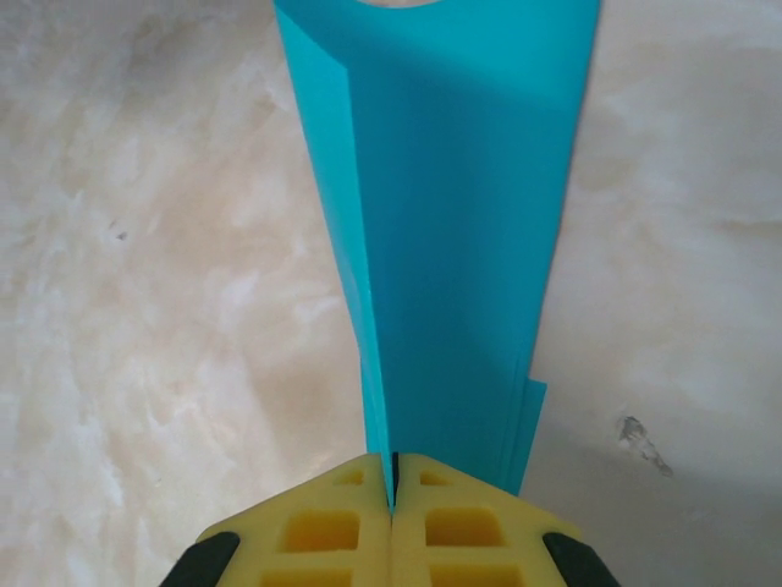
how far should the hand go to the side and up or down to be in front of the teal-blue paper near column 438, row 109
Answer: Right: 0.5 in, up: 2.5 in
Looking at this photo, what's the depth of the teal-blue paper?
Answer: 4.9 in
